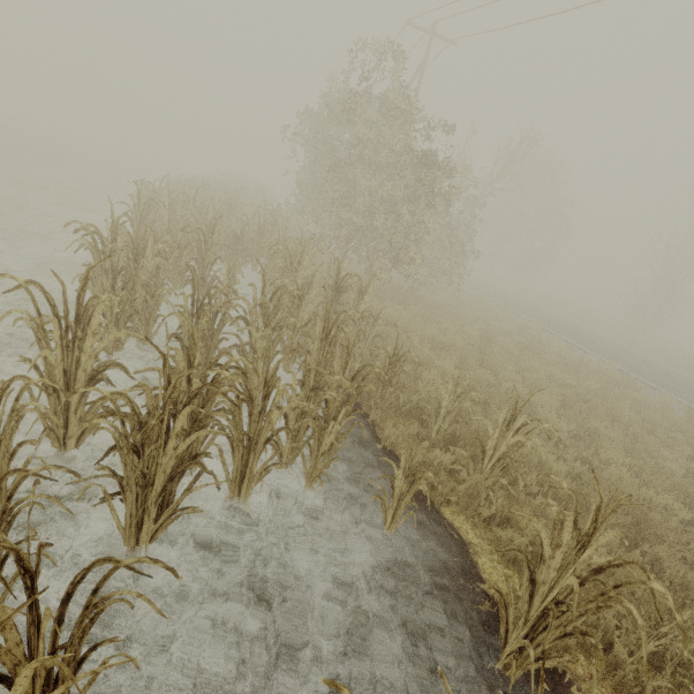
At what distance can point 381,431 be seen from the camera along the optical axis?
18.0 ft

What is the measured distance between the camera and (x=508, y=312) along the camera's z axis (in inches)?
710

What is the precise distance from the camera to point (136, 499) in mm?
2818

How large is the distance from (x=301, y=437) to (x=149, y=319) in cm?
329

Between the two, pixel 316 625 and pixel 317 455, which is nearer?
pixel 316 625

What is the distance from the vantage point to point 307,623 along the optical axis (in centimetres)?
300

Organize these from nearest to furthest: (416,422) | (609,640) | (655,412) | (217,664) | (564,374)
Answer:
(217,664)
(609,640)
(416,422)
(655,412)
(564,374)

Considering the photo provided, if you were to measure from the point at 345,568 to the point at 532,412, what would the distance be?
514cm

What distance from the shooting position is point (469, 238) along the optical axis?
1755cm

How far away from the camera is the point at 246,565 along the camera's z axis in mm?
3294

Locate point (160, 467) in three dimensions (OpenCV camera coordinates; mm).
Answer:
(-1367, 884, 2752)

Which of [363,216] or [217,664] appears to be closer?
[217,664]

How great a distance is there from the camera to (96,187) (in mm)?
17920

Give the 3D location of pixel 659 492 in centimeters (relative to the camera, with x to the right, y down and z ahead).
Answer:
(474, 220, 552)

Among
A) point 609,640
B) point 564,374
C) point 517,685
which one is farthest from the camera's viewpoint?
point 564,374

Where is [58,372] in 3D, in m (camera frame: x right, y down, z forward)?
(-2.49, 0.22, 3.23)

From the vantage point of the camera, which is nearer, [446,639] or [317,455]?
[446,639]

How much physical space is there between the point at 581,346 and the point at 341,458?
52.6ft

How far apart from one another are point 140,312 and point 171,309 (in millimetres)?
2155

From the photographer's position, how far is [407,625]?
3167 mm
